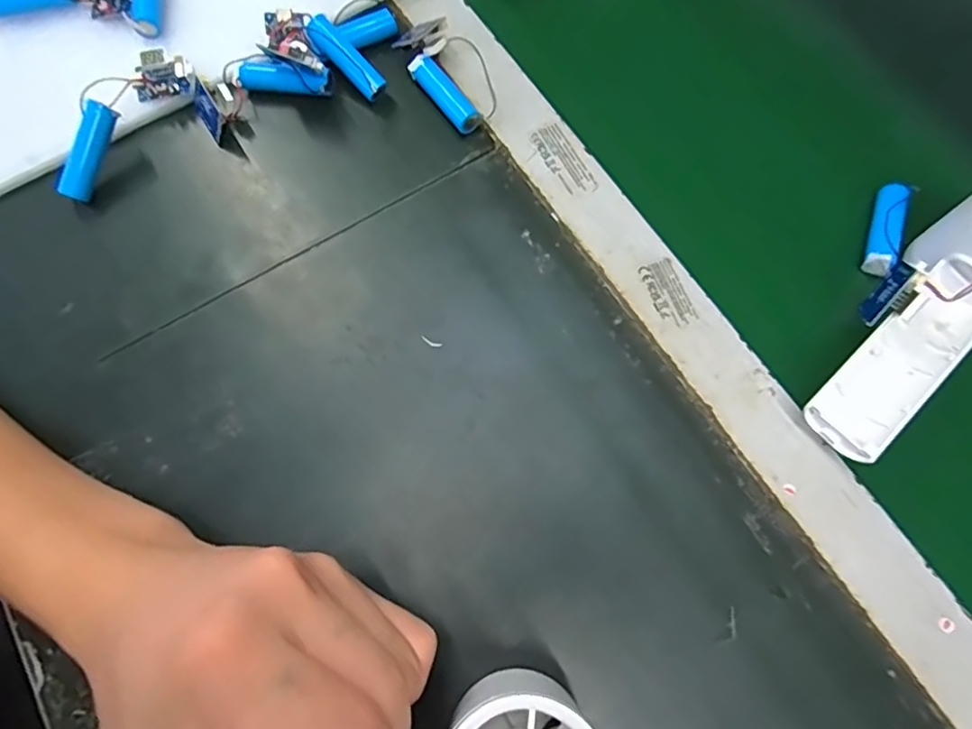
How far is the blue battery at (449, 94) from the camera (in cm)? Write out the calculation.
Opposite edges: (413, 58), (475, 130)
Real span ~ 5.3 cm
Apparent span = sqrt((475 - 413)**2 + (130 - 58)**2) = 95 px
Focal length ~ 590 px
Depth = focal length * real span / apparent span = 590 * 5.3 / 95 = 32.9 cm
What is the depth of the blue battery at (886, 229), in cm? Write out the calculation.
Opposite edges: (897, 182), (876, 276)
Real span ~ 5.0 cm
Apparent span = sqrt((897 - 876)**2 + (276 - 182)**2) = 96 px
Depth = focal length * real span / apparent span = 590 * 5.0 / 96 = 30.7 cm
